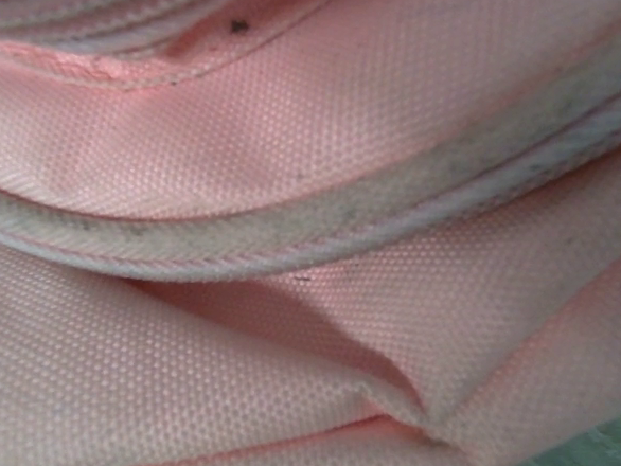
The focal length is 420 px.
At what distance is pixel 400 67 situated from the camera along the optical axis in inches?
2.44

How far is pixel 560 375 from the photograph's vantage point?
6.2 cm

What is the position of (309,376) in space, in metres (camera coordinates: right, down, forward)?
(0.000, 0.021, 0.060)

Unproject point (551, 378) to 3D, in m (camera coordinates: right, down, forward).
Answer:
(0.036, 0.022, 0.062)

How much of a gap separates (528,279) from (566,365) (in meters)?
0.014

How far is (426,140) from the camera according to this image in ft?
0.202

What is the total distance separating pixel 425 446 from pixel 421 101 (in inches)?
2.00

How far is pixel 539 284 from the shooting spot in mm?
61

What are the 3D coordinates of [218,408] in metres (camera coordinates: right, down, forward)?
(-0.013, 0.026, 0.060)

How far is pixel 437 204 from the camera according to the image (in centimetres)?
6.3

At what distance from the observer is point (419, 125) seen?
0.062m

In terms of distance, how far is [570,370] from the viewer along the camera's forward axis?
0.202ft

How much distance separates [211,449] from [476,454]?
38mm

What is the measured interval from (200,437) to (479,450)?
40 millimetres

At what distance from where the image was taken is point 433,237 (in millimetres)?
65

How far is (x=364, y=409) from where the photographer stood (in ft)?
0.201
